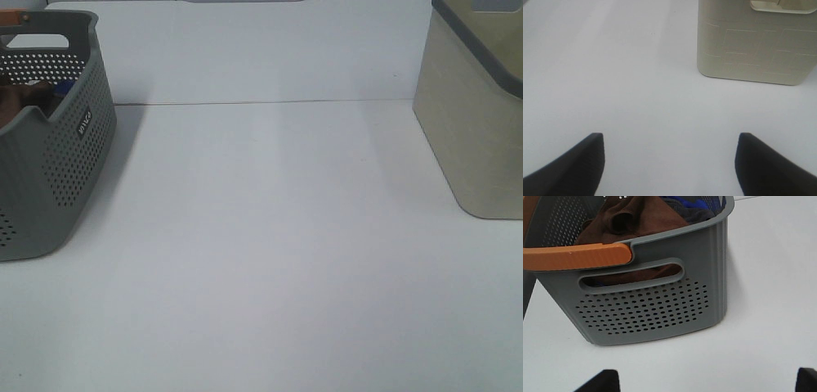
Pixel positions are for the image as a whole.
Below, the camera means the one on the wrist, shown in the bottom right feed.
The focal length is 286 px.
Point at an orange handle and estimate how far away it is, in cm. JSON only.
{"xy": [574, 255], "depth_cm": 29.4}
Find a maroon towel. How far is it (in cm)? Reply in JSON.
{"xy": [634, 215], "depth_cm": 44.0}
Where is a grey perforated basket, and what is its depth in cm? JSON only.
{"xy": [650, 305], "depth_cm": 37.7}
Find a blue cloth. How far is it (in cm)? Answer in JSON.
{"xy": [687, 204], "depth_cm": 58.5}
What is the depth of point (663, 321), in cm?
40.9
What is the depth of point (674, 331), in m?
0.43
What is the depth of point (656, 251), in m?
0.31
